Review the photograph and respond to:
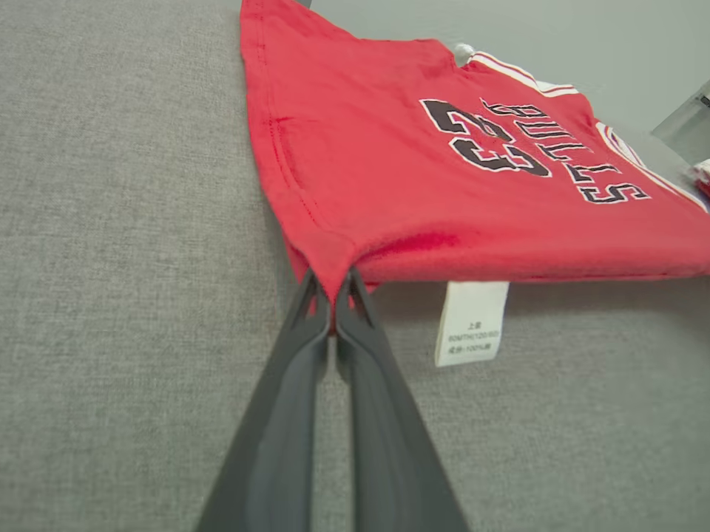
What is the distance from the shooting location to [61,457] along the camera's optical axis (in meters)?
0.101

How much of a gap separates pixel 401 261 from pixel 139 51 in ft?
0.699

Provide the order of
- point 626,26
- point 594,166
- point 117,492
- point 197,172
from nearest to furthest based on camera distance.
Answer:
1. point 117,492
2. point 197,172
3. point 594,166
4. point 626,26

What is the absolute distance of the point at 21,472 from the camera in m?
0.096

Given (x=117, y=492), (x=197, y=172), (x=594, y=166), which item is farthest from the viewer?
(x=594, y=166)

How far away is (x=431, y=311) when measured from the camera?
0.590 ft

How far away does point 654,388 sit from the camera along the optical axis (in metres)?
0.218

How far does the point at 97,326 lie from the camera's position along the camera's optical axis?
4.76 inches

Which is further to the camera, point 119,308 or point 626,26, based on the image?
point 626,26

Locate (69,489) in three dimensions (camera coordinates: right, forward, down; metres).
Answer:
(-0.085, 0.099, 0.067)

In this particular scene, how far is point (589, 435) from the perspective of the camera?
0.184m

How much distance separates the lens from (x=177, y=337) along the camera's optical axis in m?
0.130

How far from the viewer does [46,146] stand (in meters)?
0.147

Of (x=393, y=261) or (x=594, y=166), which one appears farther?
(x=594, y=166)

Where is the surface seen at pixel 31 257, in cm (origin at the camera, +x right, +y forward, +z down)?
(-12.2, 12.3, -0.3)

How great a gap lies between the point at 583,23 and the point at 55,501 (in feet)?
3.137

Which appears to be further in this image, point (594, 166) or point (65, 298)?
point (594, 166)

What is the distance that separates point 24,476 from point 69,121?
0.504 feet

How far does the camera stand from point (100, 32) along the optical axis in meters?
0.204

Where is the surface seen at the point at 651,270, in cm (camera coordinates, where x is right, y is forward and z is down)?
(16.6, 21.1, 0.2)

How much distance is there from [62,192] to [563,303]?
263mm

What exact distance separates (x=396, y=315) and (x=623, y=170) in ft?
0.919

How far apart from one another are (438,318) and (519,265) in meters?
0.043
